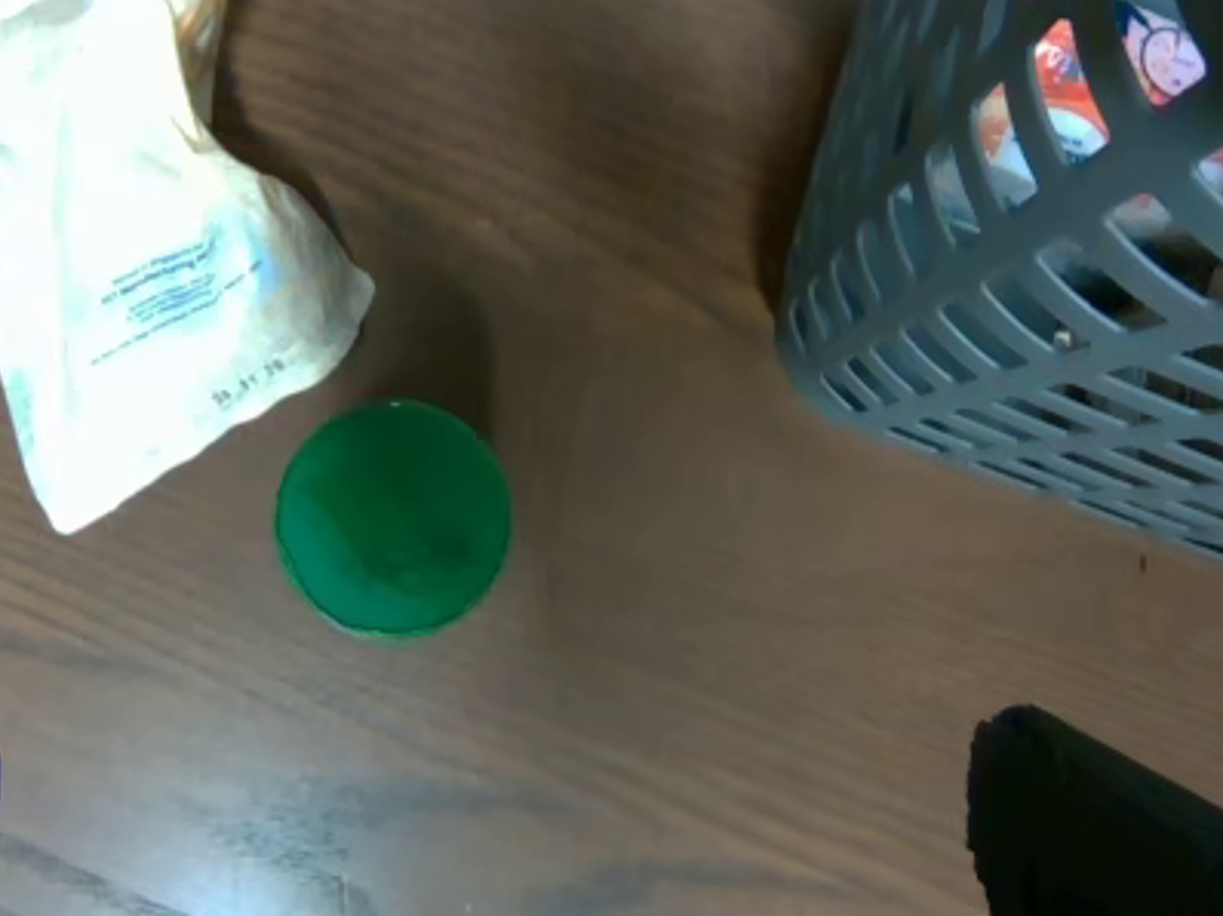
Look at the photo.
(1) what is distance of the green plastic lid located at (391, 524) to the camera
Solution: 0.273 m, roughly.
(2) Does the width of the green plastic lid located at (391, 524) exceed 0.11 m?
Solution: Nope.
